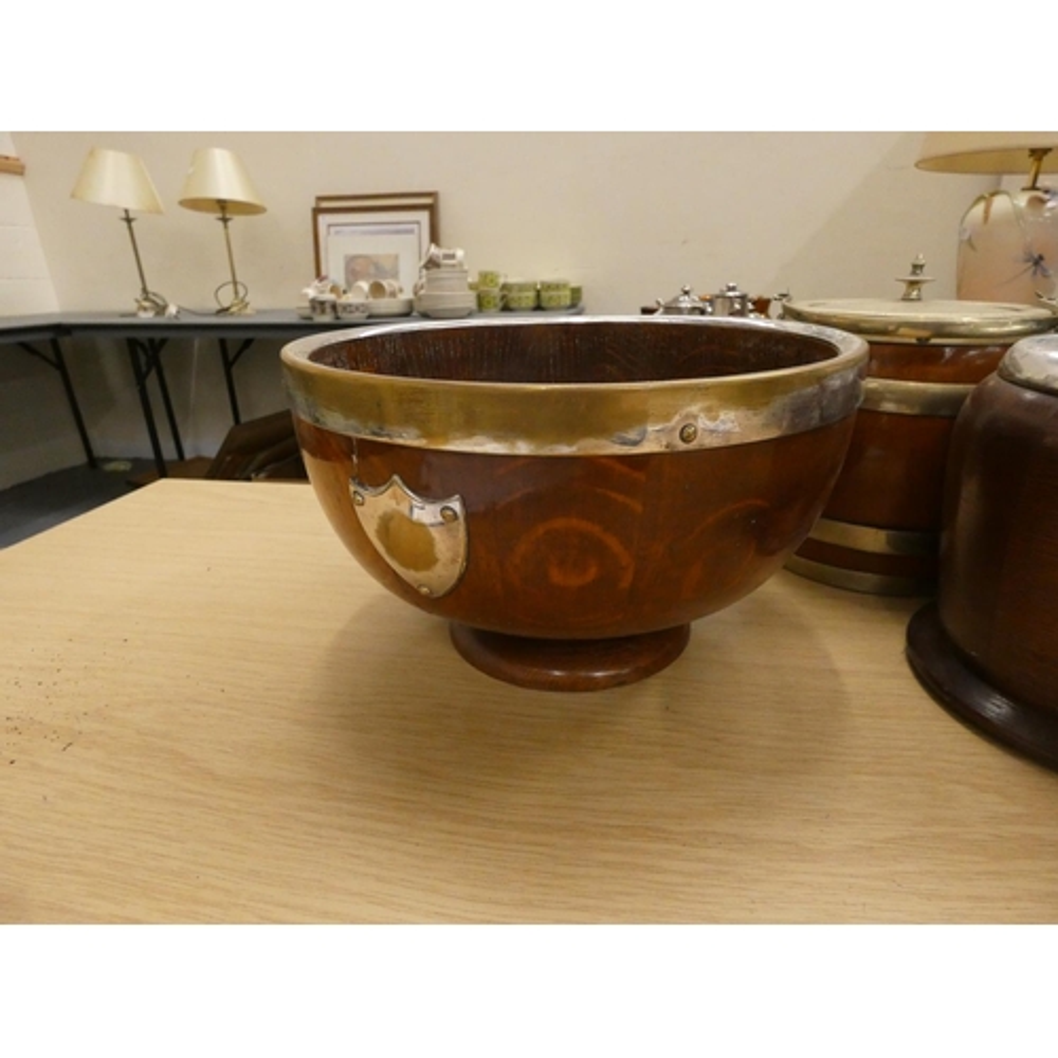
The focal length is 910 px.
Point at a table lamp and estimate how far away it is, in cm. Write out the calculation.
Position in the image: (128, 197)
Opposite edges: (98, 147), (161, 314)
Apparent size = √((161 - 98)² + (314 - 147)²) = 178 px
Physical size ≈ 38.4 cm
Depth = focal length · physical size / apparent size = 910 · 38.4 / 178 = 196.3 cm
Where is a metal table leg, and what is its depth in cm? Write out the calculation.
Position in the image: (142, 373)
Opposite edges: (142, 339), (168, 475)
Apparent size = √((168 - 142)² + (475 - 339)²) = 138 px
Physical size ≈ 33.8 cm
Depth = focal length · physical size / apparent size = 910 · 33.8 / 138 = 222.9 cm
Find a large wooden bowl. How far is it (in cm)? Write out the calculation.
Position in the image: (574, 475)
Opposite edges: (312, 479), (841, 462)
Apparent size = √((841 - 312)² + (479 - 462)²) = 529 px
Physical size ≈ 23.9 cm
Depth = focal length · physical size / apparent size = 910 · 23.9 / 529 = 41.1 cm
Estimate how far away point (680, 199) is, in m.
1.985
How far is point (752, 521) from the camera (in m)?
0.415
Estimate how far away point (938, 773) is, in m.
0.437
